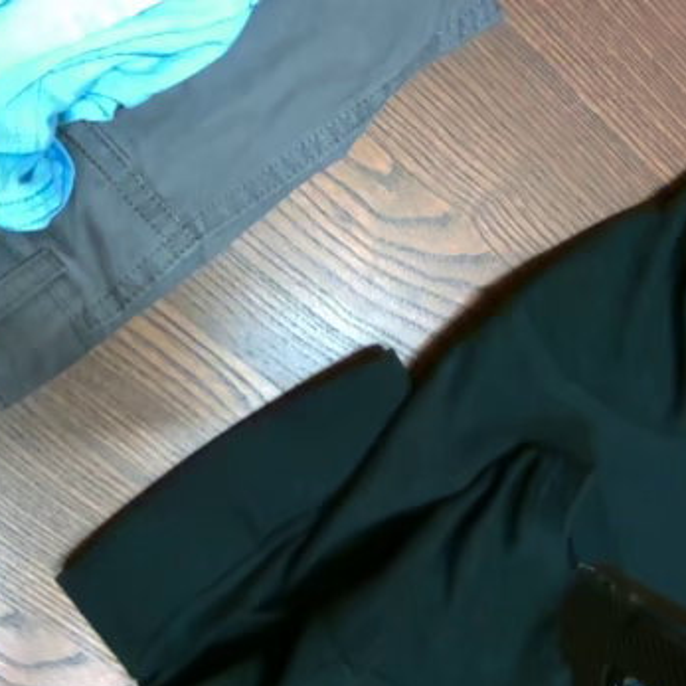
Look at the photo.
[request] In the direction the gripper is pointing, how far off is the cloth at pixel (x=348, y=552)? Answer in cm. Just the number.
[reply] 17
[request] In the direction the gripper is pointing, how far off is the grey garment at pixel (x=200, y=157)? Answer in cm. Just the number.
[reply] 17
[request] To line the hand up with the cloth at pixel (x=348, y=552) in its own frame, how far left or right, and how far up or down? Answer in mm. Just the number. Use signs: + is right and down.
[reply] (43, 152)
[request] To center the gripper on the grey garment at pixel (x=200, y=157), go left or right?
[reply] left
